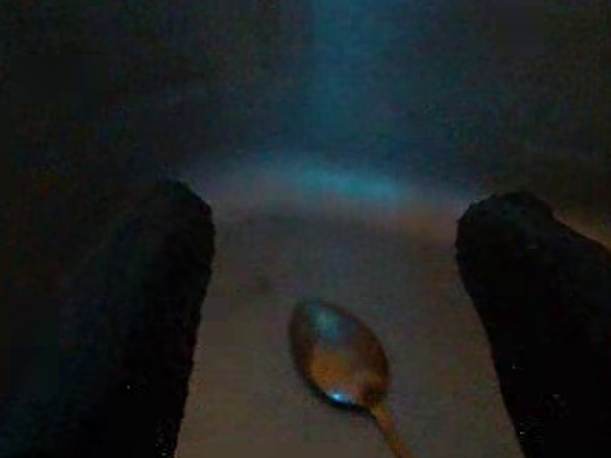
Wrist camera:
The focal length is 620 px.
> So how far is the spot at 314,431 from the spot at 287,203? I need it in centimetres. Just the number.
13.0
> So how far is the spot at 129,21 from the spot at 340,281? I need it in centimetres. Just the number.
17.1
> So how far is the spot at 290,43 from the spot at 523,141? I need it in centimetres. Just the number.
13.1
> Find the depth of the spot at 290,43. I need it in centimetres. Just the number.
30.6
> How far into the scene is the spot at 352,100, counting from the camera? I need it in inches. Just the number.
12.8
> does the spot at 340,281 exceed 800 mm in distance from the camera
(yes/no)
No
